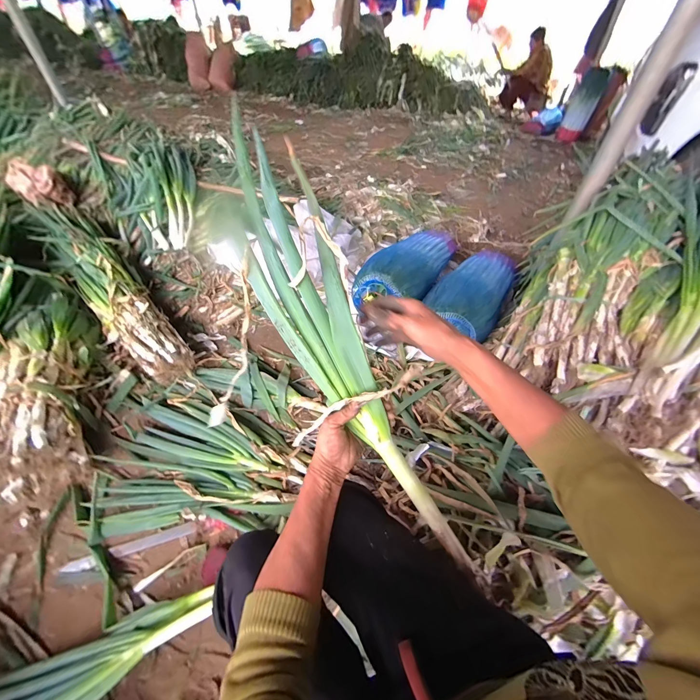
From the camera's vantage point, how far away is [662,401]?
0.663 metres

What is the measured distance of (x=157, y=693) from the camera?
0.608 m

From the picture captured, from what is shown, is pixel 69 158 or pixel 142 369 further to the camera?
pixel 69 158

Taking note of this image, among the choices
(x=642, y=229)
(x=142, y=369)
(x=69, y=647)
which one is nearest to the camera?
(x=69, y=647)

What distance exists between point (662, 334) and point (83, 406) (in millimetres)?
1687

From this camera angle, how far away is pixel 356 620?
0.404 m

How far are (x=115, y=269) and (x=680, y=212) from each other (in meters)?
1.845

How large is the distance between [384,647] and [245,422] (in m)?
0.708

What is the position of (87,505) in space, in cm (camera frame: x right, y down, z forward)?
(-72.9, 43.2, 82.2)

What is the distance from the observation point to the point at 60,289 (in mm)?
1099

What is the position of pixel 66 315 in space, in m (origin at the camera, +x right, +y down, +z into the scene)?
(-1.010, -0.123, 1.056)

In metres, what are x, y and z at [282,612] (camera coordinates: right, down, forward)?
(-0.070, 0.271, 0.304)

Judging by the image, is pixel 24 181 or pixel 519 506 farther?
pixel 24 181

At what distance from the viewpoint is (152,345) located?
1.056 metres

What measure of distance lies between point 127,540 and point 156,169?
146.3 cm

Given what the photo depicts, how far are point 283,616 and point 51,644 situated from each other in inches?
29.92

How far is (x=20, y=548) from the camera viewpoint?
0.759 m

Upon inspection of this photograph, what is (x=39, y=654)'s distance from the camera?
63.3 cm

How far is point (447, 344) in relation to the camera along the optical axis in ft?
1.237

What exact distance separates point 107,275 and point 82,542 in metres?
0.853

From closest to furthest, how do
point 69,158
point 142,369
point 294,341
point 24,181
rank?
point 294,341 → point 142,369 → point 24,181 → point 69,158

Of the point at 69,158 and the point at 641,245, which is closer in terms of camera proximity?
the point at 641,245

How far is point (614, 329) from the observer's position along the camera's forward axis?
788 millimetres
